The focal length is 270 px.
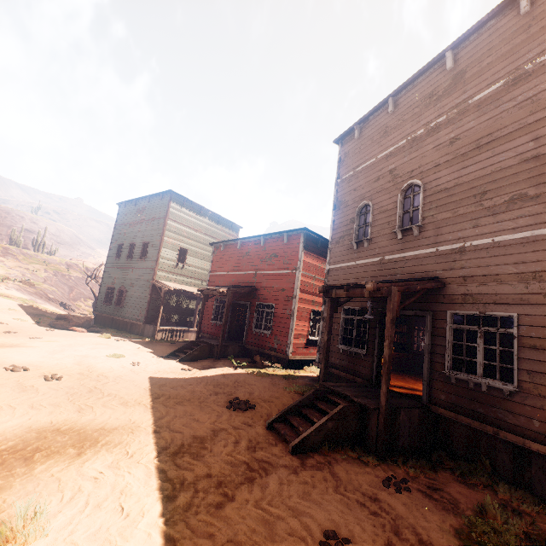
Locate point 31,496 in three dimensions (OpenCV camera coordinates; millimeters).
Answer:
(-3070, 2831, 3465)

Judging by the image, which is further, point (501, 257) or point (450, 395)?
point (450, 395)

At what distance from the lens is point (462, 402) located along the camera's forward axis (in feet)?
20.3

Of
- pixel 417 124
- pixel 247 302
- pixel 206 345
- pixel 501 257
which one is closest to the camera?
pixel 501 257

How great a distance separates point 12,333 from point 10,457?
1422 cm

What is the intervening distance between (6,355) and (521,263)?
15453 millimetres

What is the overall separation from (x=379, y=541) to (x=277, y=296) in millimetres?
10723

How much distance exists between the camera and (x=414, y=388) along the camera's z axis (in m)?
8.72

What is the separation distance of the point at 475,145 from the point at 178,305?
20.5 m

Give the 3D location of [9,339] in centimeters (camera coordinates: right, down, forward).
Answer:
(-1232, 314, 1278)

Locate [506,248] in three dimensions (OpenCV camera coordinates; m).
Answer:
(5.12, -0.53, 5.99)

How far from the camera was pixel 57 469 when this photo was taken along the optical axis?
13.2ft

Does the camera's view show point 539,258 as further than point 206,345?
No

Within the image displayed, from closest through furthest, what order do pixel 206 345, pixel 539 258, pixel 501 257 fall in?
1. pixel 539 258
2. pixel 501 257
3. pixel 206 345

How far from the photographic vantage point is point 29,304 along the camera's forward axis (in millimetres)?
24359

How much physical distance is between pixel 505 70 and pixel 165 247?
20.0 m

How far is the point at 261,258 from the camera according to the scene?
1539 centimetres

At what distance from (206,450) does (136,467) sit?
1.26 metres

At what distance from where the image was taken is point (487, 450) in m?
5.70

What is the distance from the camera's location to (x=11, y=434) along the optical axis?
4.77 m

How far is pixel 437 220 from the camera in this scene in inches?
299

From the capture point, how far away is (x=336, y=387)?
23.9 feet

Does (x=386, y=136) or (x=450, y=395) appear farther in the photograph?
(x=386, y=136)
